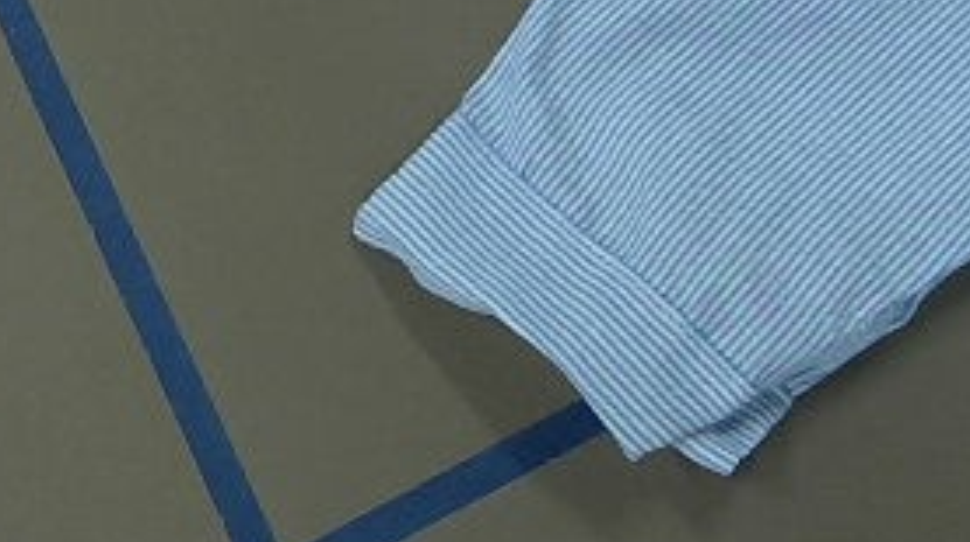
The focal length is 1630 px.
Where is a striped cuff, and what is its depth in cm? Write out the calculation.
Position in the image: (481, 239)
Endpoints: (402, 168), (737, 460)
Apparent size = √((737 − 402)² + (460 − 168)²) = 444 px
Actual size ≈ 11.1 cm
Distance = focal length × actual size ÷ apparent size = 1630 × 11.1 ÷ 444 = 40.8 cm
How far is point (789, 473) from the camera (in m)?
0.405
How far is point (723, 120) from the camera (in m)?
0.428
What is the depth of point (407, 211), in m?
0.421
